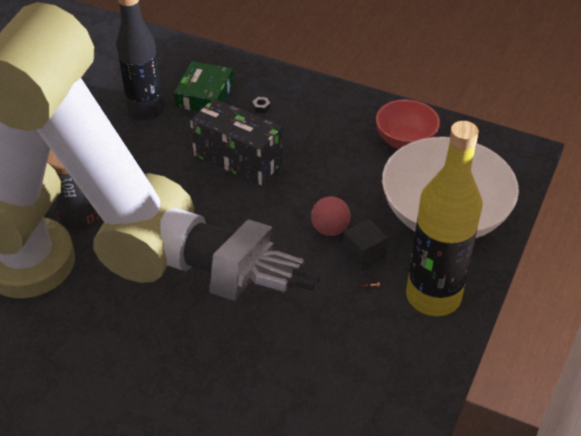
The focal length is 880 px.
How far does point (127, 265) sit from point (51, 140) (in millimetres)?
208

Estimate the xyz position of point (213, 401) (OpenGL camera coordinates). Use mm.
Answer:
(-96, -229, -1107)

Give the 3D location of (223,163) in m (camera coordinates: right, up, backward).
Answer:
(-0.104, 0.085, -1.380)

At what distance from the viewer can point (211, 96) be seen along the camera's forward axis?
1461 mm

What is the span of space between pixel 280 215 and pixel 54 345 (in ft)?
1.232

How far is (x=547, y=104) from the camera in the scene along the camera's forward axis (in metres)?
2.771

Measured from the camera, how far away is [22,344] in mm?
1166

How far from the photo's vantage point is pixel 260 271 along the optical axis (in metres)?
1.096

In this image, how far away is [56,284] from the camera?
1.223m

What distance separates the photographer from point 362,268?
1246 millimetres

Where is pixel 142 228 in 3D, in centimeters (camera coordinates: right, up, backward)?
(-18.2, -1.3, -109.2)

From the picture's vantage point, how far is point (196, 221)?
112.4 centimetres

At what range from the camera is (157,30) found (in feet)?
5.381

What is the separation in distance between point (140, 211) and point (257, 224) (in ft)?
0.500

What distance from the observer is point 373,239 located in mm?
1230

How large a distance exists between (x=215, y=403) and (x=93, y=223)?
1.193ft

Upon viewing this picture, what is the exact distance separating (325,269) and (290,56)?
179.9 centimetres

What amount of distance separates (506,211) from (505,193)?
0.046 m
